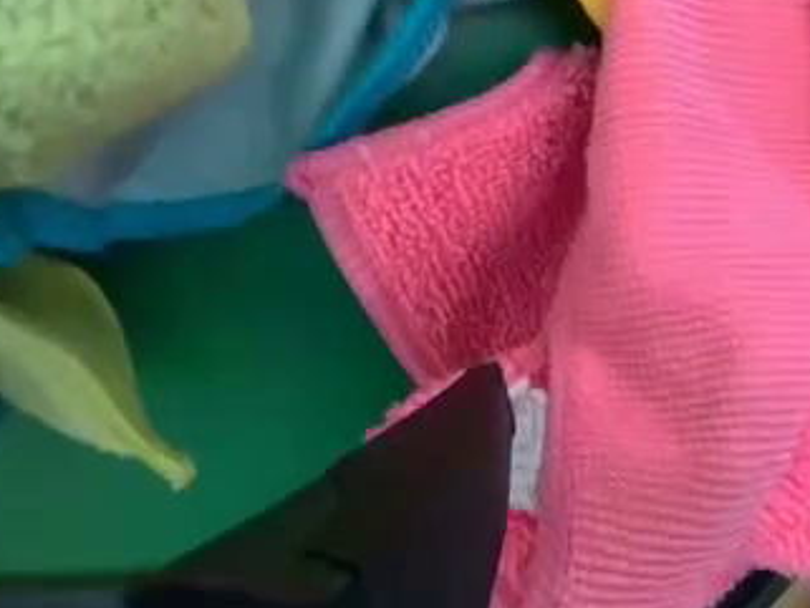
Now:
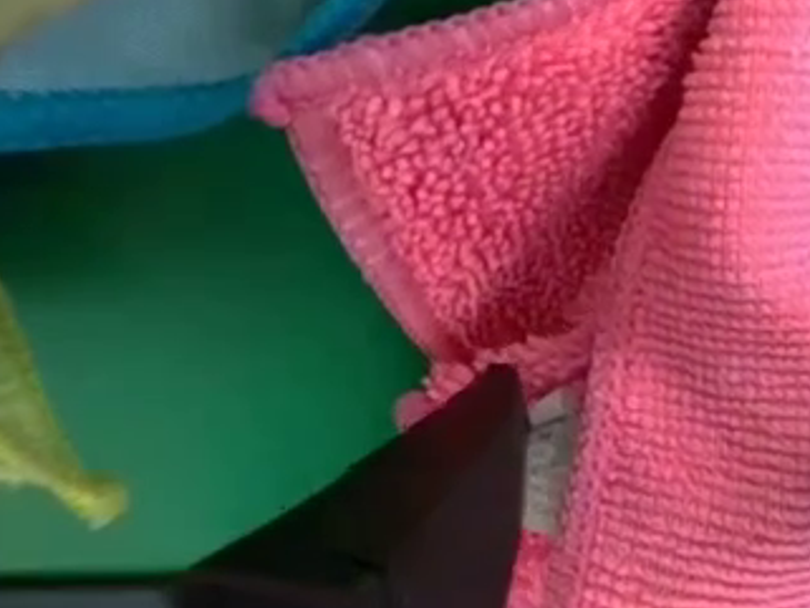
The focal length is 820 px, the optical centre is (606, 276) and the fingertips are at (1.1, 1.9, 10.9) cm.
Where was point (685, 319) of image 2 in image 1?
[619, 318]
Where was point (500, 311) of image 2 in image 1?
[467, 342]
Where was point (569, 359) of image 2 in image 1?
[530, 362]
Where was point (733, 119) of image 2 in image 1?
[623, 162]
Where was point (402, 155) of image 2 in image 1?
[384, 212]
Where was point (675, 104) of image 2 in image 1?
[579, 174]
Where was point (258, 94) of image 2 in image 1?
[288, 175]
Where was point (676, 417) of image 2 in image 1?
[620, 397]
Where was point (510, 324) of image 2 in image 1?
[476, 353]
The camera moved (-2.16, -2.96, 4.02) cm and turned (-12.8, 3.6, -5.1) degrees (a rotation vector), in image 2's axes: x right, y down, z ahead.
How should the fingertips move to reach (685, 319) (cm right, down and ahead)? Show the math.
Same point in image 1: (619, 318)
Lens distortion: small
With the camera's turn undone = (619, 318) rotated by (12.8, -3.6, 5.1) degrees = (572, 132)
Parallax in y = 132 - 319 = -187 px
Pixels from centre = 132 - 276 = -144 px
Depth = (focal length * move down - pixels from centre * move ahead) / parallax = (820 * (-2.96) - (-144) * 4.02) / (-187) = (-2427.2 - (-578.88)) / (-187) = -1848.32 / (-187) = 9.9 cm
Right of the camera = (x - centre x) * depth / focal length = (685 - 606) * 9.9 / 820 = 1.0 cm
Down from the camera = (y - centre y) * depth / focal length = (319 - 276) * 9.9 / 820 = 0.5 cm
From the fingertips = (right, down, depth) - fingertips = (1.0, 0.5, 9.9) - (1.1, 1.9, 10.9) = (-0.1, -1.4, -1.0) cm
Between the fingers? maybe
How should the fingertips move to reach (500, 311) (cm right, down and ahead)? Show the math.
Same point in image 1: (467, 342)
Lens distortion: small
With the camera's turn undone = (467, 342) rotated by (12.8, -3.6, 5.1) degrees = (415, 142)
Parallax in y = 142 - 311 = -169 px
Pixels from centre = 142 - 276 = -134 px
Depth = (focal length * move down - pixels from centre * move ahead) / parallax = (820 * (-2.96) - (-134) * 4.02) / (-169) = (-2427.2 - (-538.68)) / (-169) = -1888.52 / (-169) = 11.2 cm
Right of the camera = (x - centre x) * depth / focal length = (500 - 606) * 11.2 / 820 = -1.4 cm
Down from the camera = (y - centre y) * depth / focal length = (311 - 276) * 11.2 / 820 = 0.5 cm
From the fingertips = (right, down, depth) - fingertips = (-1.4, 0.5, 11.2) - (1.1, 1.9, 10.9) = (-2.5, -1.4, 0.3) cm
Between the fingers? maybe
